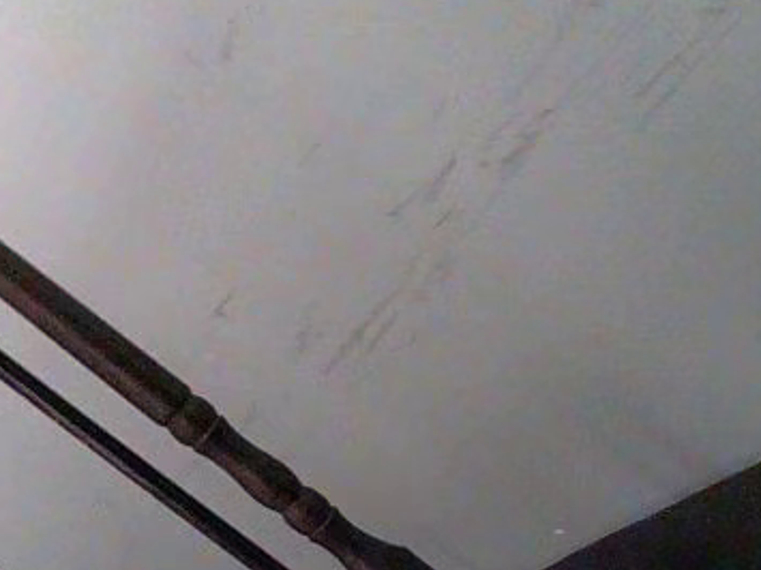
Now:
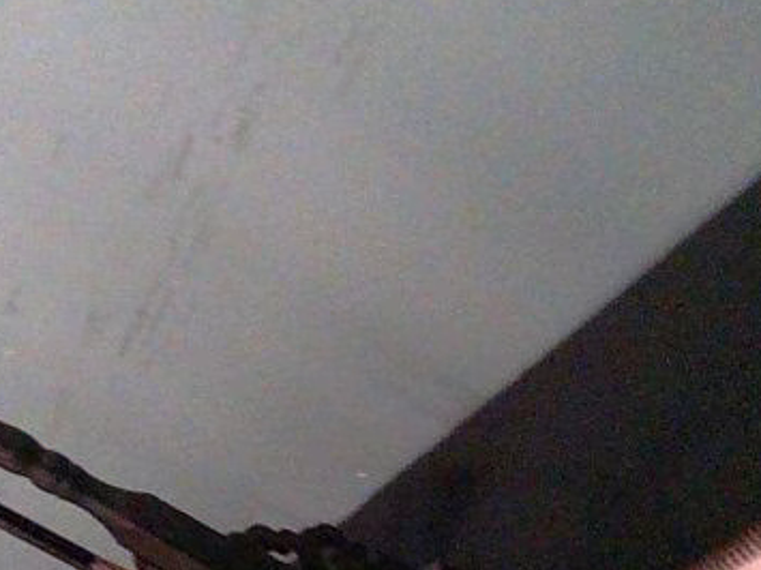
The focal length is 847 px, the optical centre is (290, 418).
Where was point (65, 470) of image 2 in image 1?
[323, 512]
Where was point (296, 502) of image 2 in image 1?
[483, 551]
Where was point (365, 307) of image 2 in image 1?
[608, 357]
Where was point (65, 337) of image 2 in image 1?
[269, 348]
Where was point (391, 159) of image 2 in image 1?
[680, 203]
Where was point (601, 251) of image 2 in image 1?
out of view
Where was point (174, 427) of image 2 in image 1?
[364, 453]
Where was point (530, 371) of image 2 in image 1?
out of view
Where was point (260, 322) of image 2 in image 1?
[485, 358]
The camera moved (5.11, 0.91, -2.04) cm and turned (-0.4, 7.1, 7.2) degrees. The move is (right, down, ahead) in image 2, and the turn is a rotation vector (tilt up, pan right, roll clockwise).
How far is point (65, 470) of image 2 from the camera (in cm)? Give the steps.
In image 1: (323, 512)
Lens distortion: small
Without the rotation = (323, 512) rotated by (0.4, -7.1, -7.2) degrees = (229, 508)
Disparity in x = 229 - 65 = 164 px
Pixels from centre = 229 - 290 = -61 px
Depth = (focal length * move right - pixels from centre * move ahead) / disparity = (847 * 5.11 - (-61) * (-2.04)) / 164 = (4328.17 - 124.44) / 164 = 4203.73 / 164 = 25.6 cm
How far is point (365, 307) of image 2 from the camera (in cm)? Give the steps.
In image 1: (608, 357)
Lens distortion: small
Without the rotation = (608, 357) rotated by (0.4, -7.1, -7.2) degrees = (483, 322)
Disparity in x = 483 - 365 = 118 px
Pixels from centre = 483 - 290 = 193 px
Depth = (focal length * move right - pixels from centre * move ahead) / disparity = (847 * 5.11 - 193 * (-2.04)) / 118 = (4328.17 - (-393.72)) / 118 = 4721.89 / 118 = 40.0 cm
